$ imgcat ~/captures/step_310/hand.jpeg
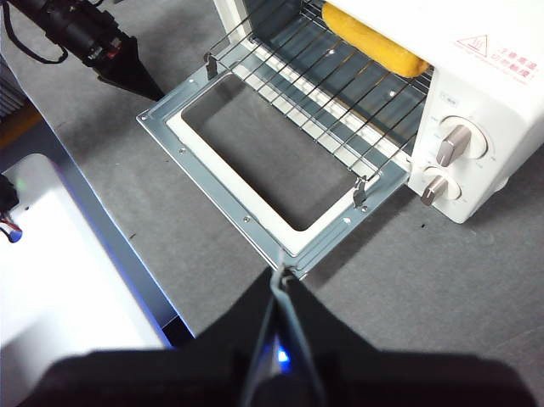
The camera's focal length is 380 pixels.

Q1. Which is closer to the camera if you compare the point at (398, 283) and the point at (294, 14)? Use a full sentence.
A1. Of the point at (398, 283) and the point at (294, 14), the one in front from the camera's view is the point at (398, 283).

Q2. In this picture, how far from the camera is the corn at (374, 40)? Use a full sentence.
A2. Measured from the camera, the corn at (374, 40) is 37.3 cm away.

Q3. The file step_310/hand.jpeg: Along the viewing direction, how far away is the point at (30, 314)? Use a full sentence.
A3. The estimated depth of the point at (30, 314) from the camera is 43.9 cm.

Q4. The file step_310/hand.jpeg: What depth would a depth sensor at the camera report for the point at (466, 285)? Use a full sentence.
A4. The distance between the lens and the point at (466, 285) is 37.5 cm.

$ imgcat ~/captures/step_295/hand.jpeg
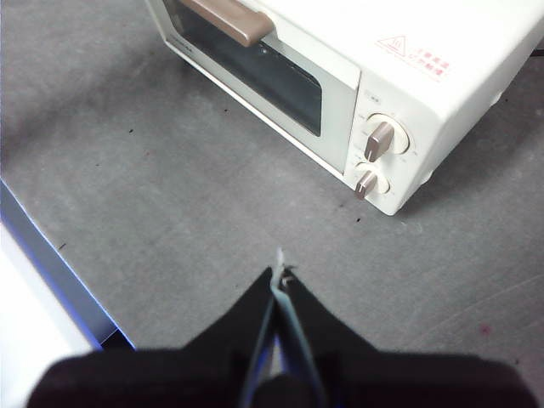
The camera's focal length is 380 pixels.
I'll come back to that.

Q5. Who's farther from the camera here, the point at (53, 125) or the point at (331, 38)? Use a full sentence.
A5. Comparing how far the point at (53, 125) and the point at (331, 38) are from the camera, the farther is the point at (53, 125).

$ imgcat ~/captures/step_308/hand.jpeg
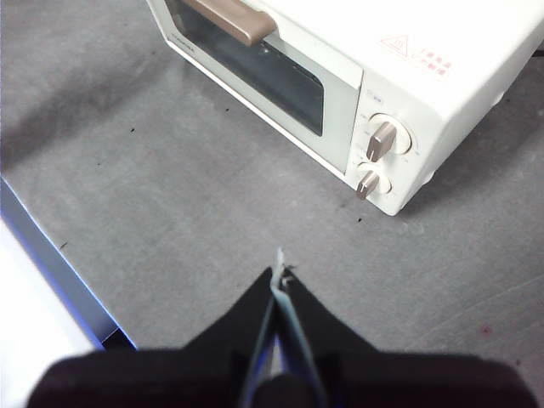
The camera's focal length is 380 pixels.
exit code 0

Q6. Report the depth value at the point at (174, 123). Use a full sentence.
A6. By my estimate, the point at (174, 123) is 48.3 cm from the camera.

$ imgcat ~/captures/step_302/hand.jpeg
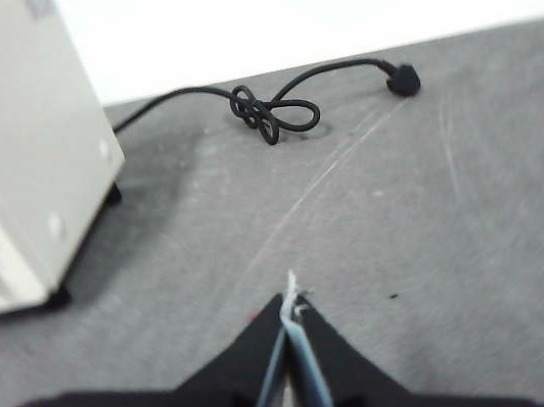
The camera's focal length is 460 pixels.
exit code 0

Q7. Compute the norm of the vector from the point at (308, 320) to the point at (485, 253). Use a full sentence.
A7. Taking depth into account, the point at (308, 320) and the point at (485, 253) are 22.7 cm apart.

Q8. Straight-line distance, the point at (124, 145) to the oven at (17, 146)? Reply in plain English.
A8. Straight-line distance, the point at (124, 145) to the oven at (17, 146): 29.4 cm.

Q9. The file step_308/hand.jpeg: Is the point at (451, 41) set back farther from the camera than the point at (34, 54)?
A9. no

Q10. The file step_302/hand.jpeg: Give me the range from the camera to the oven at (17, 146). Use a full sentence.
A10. The depth at the oven at (17, 146) is 31.3 cm.

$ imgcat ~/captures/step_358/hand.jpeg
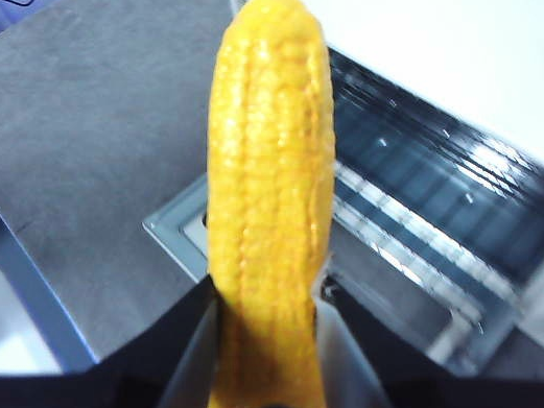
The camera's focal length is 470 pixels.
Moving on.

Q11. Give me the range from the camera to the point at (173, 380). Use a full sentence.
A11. Seen from the camera, the point at (173, 380) lies at a depth of 8.2 cm.

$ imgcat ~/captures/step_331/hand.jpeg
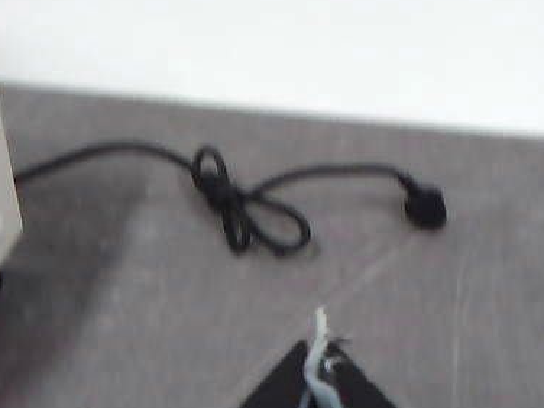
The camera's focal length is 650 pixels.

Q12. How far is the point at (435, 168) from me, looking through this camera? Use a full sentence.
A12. The distance between the lens and the point at (435, 168) is 66.0 cm.

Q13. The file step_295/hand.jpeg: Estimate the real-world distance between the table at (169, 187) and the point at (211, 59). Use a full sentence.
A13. The 3D distance between the table at (169, 187) and the point at (211, 59) comes to 15.8 cm.

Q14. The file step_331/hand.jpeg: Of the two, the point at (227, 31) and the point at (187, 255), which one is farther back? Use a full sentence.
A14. Of the point at (227, 31) and the point at (187, 255), the more remote from the camera is the point at (227, 31).

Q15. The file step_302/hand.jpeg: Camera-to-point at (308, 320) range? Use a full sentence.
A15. The distance between the lens and the point at (308, 320) is 10.7 cm.

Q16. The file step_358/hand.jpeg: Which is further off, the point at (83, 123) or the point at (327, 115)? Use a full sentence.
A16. Depth comparison of the point at (83, 123) and the point at (327, 115): the farther is the point at (83, 123).

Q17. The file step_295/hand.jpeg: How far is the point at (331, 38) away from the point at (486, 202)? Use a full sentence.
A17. A string stretched from the point at (331, 38) to the point at (486, 202) would measure 27.2 cm.

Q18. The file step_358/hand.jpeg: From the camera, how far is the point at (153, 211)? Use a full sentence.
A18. The depth of the point at (153, 211) is 50.3 cm.

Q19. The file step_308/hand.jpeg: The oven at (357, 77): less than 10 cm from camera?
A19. no

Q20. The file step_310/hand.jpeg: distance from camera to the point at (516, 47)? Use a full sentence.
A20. In camera coordinates, the point at (516, 47) has a depth of 23.1 cm.

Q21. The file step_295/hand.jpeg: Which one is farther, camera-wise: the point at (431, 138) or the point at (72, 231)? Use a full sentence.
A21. Of the point at (431, 138) and the point at (72, 231), the one with the larger depth is the point at (72, 231).

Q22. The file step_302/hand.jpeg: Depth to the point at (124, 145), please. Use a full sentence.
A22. The range from the camera to the point at (124, 145) is 60.3 cm.

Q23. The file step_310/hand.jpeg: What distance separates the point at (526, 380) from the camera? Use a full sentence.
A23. From the lens, the point at (526, 380) is about 33.6 cm away.

